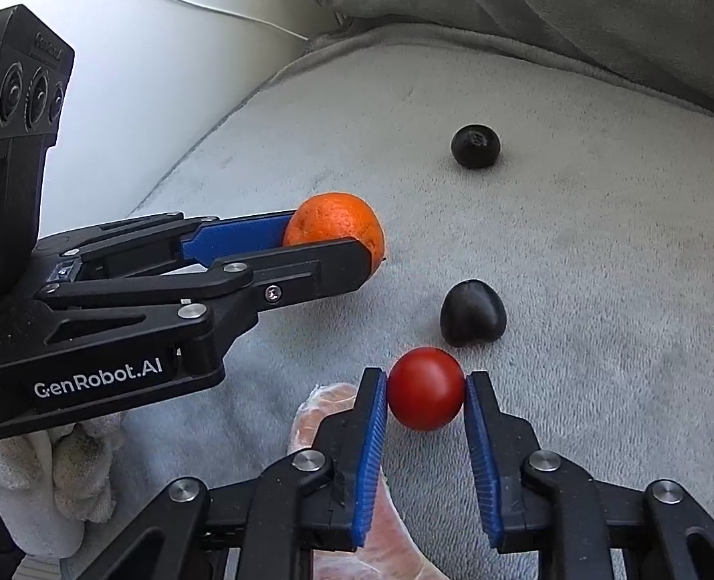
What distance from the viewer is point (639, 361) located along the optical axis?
0.383 feet

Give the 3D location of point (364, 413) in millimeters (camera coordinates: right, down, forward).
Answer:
(1, 30, 97)

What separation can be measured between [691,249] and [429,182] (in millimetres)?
131

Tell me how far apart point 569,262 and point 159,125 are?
349 mm

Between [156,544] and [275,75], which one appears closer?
[156,544]

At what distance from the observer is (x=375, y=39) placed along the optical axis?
323 mm

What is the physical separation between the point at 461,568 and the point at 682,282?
0.132m

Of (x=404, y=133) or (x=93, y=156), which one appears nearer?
(x=404, y=133)

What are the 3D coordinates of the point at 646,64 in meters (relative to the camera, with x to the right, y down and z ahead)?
(0.165, -0.135, 0.172)

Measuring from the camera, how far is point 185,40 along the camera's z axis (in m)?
0.300

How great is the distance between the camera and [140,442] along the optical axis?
7.14 inches

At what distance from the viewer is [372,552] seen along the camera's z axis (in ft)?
0.346

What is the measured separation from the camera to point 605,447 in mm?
108

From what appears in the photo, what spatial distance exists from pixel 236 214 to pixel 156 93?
0.568ft

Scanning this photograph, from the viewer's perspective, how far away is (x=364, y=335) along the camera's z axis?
0.555ft

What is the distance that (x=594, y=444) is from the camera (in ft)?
0.362

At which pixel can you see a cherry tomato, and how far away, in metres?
(426, 388), 0.109 metres

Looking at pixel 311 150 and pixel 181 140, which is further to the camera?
pixel 181 140
